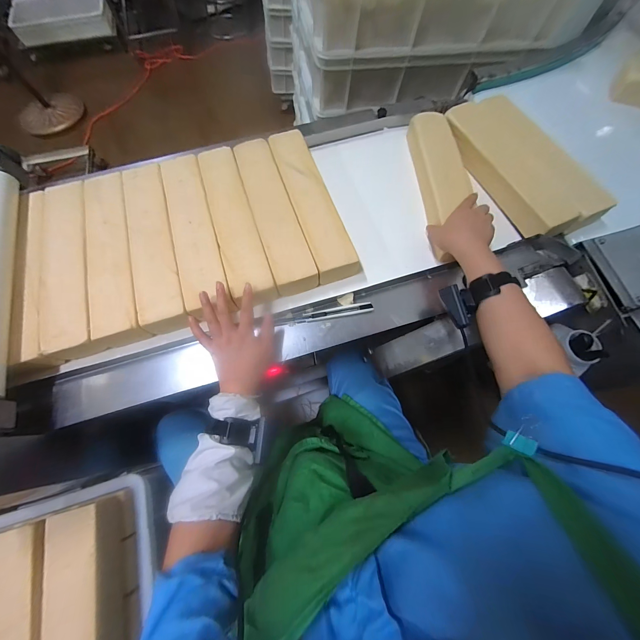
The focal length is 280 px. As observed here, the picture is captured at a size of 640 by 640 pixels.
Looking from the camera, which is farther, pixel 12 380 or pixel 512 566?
pixel 12 380

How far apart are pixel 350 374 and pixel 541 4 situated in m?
0.963

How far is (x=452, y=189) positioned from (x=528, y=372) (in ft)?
1.169

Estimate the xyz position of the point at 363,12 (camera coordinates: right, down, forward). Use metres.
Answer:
(0.095, -0.663, 0.598)

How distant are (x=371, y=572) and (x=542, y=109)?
4.365ft

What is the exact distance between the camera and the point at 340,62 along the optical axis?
0.671m

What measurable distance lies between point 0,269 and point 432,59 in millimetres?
1007

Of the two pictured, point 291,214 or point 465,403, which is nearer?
point 291,214

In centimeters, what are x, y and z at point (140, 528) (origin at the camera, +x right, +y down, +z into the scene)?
(-31.5, 36.6, 48.8)

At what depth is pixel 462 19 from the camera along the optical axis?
62.5cm

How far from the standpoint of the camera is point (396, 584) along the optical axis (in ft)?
0.706

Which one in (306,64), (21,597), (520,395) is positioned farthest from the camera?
(306,64)

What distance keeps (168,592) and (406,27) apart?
105.2 centimetres

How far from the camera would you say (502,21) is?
66.0cm

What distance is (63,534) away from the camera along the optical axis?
1.380ft

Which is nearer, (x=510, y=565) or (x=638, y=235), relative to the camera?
(x=510, y=565)

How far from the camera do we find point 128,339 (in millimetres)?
501

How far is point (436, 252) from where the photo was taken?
1.779ft

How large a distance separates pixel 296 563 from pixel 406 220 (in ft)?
1.889

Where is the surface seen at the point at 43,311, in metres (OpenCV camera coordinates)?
(-0.449, -0.014, 0.451)

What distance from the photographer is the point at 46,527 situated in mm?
423

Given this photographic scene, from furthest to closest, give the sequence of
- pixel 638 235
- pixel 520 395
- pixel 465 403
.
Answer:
pixel 465 403
pixel 638 235
pixel 520 395

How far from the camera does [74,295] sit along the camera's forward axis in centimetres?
46.1
